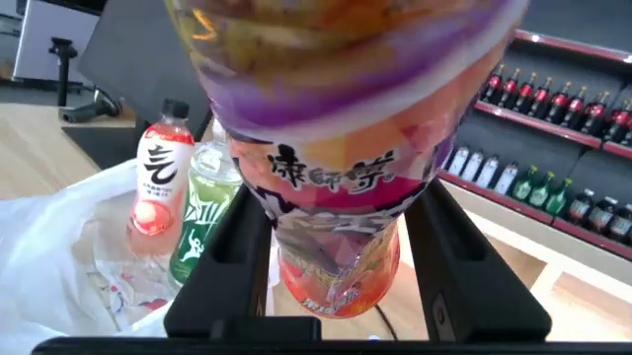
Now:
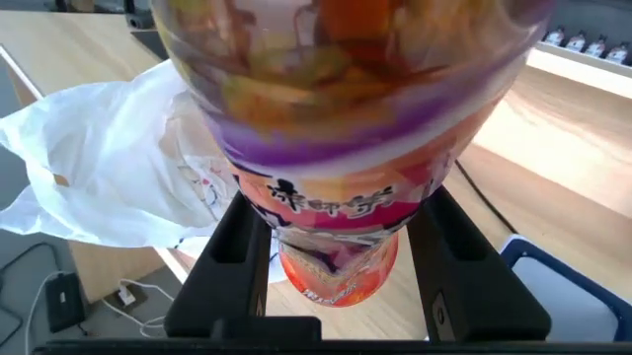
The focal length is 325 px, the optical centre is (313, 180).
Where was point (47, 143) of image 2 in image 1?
out of view
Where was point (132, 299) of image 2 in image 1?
out of view
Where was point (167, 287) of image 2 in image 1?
out of view
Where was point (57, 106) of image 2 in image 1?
out of view
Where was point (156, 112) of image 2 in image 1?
[74, 220]
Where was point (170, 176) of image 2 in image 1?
[77, 283]
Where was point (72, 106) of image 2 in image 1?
out of view
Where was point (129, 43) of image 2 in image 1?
[58, 139]
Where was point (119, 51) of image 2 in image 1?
[46, 146]
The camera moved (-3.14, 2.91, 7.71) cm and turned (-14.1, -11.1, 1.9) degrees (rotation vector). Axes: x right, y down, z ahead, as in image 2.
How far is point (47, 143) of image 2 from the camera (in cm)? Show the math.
Match in image 1: out of view, so can't triangulate
Depth by eye ~ 24.1 cm
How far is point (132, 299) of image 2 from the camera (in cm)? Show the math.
Match in image 1: out of view, so can't triangulate
Depth by eye ~ 120.3 cm
